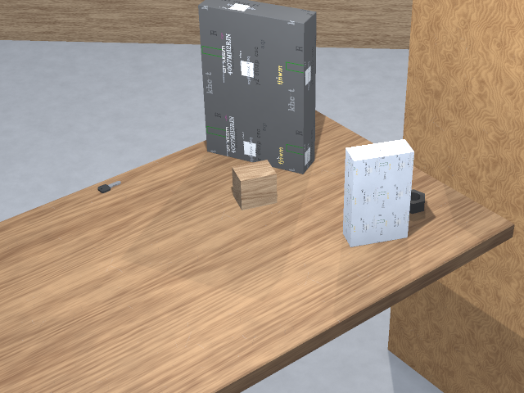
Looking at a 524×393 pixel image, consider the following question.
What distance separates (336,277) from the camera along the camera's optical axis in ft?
4.75

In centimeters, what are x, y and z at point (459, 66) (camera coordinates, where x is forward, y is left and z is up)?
(196.7, -40.8, 26.8)

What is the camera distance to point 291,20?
1539 mm

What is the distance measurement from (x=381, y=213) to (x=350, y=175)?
86 millimetres

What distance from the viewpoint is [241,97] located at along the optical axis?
166.2 centimetres

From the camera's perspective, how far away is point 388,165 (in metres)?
1.44

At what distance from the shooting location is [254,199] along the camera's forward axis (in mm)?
1599

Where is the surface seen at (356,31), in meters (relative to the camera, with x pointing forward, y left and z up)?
(4.076, -0.404, 0.705)

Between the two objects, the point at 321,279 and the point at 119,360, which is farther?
the point at 321,279

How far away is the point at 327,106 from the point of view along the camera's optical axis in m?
3.69

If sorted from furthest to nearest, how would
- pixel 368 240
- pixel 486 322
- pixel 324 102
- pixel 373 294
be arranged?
pixel 324 102 → pixel 486 322 → pixel 368 240 → pixel 373 294

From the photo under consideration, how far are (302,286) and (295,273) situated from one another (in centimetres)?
3.1

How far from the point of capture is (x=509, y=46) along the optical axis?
184.0 cm

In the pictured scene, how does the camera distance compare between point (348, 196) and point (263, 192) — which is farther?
point (263, 192)

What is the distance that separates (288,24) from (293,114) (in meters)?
0.16

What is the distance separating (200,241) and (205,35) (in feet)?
1.18

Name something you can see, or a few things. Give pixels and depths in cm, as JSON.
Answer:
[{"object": "block", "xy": [254, 184], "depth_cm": 158.3}]

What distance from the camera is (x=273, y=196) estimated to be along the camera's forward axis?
1.61 m
